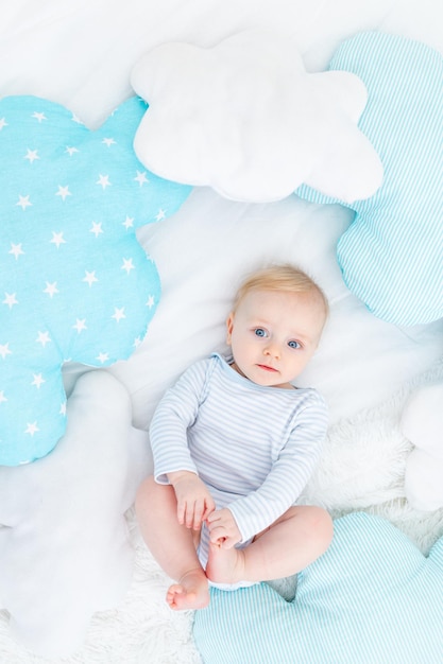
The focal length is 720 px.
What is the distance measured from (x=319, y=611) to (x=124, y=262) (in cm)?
70

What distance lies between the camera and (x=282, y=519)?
1.25 m

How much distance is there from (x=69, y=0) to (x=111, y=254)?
1.37ft

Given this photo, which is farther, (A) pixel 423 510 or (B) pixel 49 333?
(A) pixel 423 510

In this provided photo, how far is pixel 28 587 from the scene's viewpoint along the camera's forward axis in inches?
47.2

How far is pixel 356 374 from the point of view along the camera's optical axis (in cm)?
139

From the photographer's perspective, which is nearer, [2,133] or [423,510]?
[2,133]

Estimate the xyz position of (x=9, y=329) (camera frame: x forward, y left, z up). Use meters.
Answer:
(1.11, 0.33, 0.00)

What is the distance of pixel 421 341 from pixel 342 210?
306 millimetres

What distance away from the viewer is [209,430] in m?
1.30

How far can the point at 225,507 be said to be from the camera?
45.3 inches

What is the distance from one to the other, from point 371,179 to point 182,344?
453mm

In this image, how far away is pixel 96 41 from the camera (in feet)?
3.92

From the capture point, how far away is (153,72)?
1.15m

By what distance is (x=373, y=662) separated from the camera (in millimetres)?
1230

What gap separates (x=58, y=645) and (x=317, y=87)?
103 centimetres

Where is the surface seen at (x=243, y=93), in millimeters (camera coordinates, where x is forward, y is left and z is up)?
(1117, -35, 372)

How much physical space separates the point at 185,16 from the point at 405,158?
0.44m

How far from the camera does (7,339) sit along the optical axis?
1112 mm

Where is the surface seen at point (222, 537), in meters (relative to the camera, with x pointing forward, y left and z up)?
(1.12, 0.00, -0.32)
